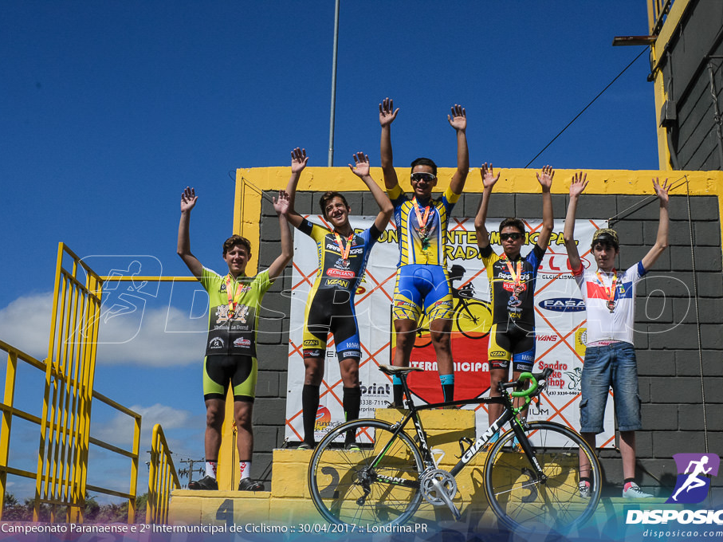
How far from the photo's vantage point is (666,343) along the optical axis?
8.34 metres

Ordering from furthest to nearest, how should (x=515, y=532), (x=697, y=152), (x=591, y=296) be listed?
(x=697, y=152) → (x=591, y=296) → (x=515, y=532)

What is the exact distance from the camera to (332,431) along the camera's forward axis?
17.8 feet

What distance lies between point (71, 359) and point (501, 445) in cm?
365

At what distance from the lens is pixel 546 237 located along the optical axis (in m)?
6.69

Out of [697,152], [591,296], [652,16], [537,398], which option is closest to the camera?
[591,296]

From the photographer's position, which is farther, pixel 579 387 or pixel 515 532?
pixel 579 387

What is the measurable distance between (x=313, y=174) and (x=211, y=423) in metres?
3.54

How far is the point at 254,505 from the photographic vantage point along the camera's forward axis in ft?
18.6

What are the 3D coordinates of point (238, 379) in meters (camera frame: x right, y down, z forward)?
(-0.94, 0.83, 6.11)

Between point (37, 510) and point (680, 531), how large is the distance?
15.2 feet

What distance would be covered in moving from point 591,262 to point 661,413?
5.61ft

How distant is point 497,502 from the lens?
537cm

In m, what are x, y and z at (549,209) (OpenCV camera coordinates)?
(1.56, -0.51, 6.56)

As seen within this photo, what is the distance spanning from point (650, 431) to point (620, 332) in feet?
7.73

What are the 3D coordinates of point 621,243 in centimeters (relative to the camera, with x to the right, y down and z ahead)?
(282, -30, 861)

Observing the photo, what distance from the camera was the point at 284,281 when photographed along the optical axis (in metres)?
8.47

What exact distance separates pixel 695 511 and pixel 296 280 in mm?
4498

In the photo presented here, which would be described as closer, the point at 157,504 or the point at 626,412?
the point at 626,412

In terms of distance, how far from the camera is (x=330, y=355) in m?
8.25

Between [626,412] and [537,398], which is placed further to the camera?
[537,398]

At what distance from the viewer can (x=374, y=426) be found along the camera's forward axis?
551 centimetres

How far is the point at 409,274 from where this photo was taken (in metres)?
6.35
